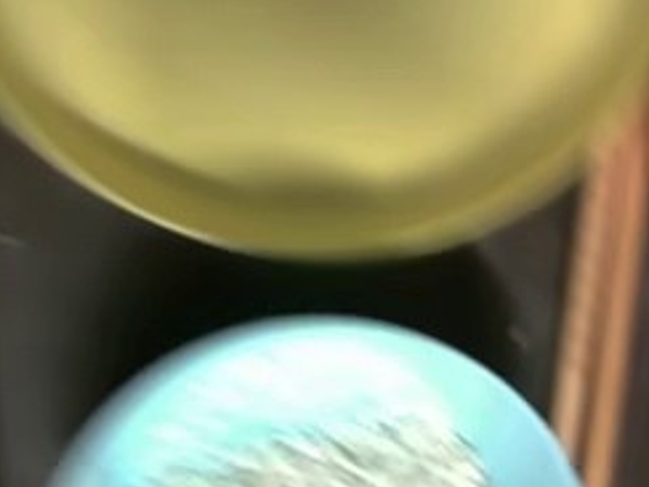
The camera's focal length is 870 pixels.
Find the distance between the point at (x=618, y=381) and the camera. Round it. Reply in plain English. Looks like 24 cm.
What's the camera's distance to the point at (x=615, y=187)? Round it. Reply in plain English. Maybe 23 cm.
Range to the point at (x=482, y=413)? Round it. Reply in plain English. Somewhere near 21 cm.
what depth is the point at (x=589, y=467) at
Round it. Reply in plain English. The camera is 23 cm from the point at (x=589, y=467).
What distance is the point at (x=246, y=6) from the camera at? Round it. Reply in plain English. It's about 21 cm away.
Depth of the point at (x=360, y=405) from the viewer? Round it. Reply in plain English. Around 22 cm.
